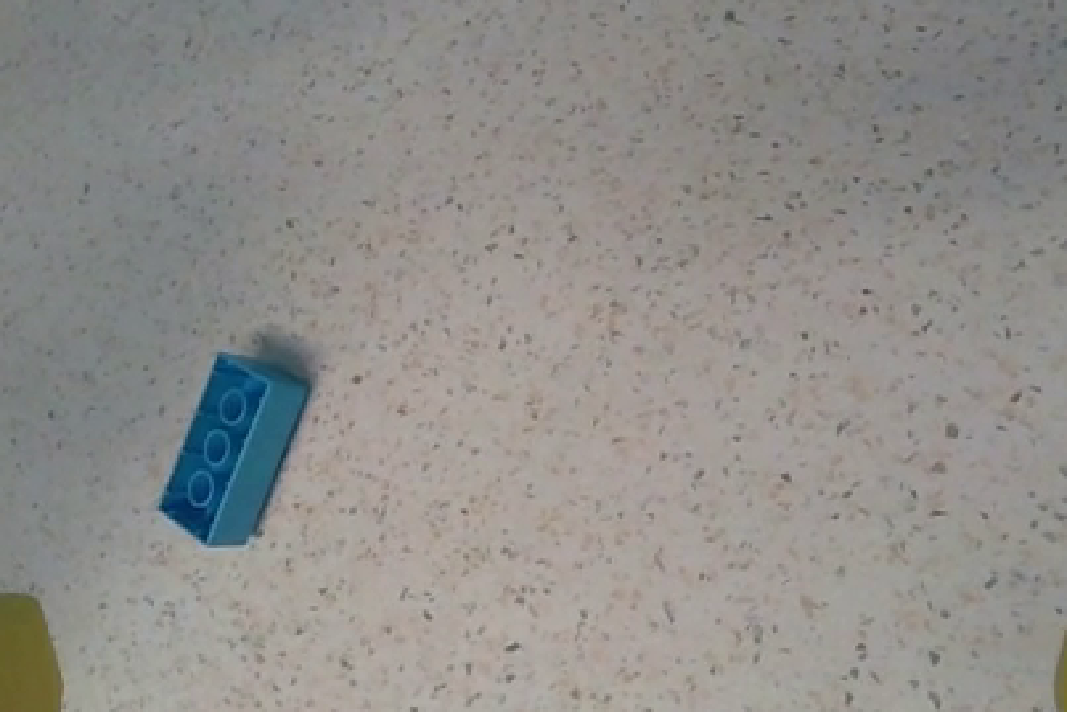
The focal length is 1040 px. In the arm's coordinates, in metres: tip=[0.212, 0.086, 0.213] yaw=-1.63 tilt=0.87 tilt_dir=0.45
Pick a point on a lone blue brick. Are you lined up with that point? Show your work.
Lone blue brick: pixel (231, 448)
Spot straight below the gripper: (954, 578)
Error right in the image ≈ -0.237 m
Error up in the image ≈ 0.044 m
Image right, in the arm's axes = (cos(yaw), sin(yaw)) = (cos(-1.63), sin(-1.63)) = (-0.059, -0.998)
Image up, in the arm's axes = (-sin(yaw), cos(yaw)) = (0.998, -0.059)
Move = error right × image right + error up × image up = -0.237 × (-0.059, -0.998) + 0.044 × (0.998, -0.059) = (0.058, 0.234) m
Goal = tip + move = (0.212, 0.086) + (0.058, 0.234) = (0.270, 0.320) m
Length of the move = √(0.058² + 0.234²) = 0.241 m
Lined up (within 0.02 m)? 0.241 ≥ 0.02, so no
